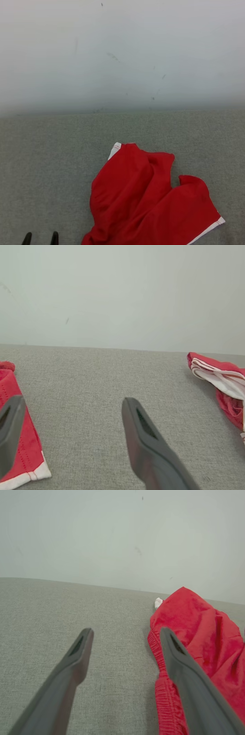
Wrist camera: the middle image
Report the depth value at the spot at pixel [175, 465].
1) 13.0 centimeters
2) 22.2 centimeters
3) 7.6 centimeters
3
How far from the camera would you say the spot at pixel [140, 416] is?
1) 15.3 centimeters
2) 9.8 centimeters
2
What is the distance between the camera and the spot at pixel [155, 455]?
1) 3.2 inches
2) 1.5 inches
1
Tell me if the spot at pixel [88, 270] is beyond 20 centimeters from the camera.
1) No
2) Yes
2
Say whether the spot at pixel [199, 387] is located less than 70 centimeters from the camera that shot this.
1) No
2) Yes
2
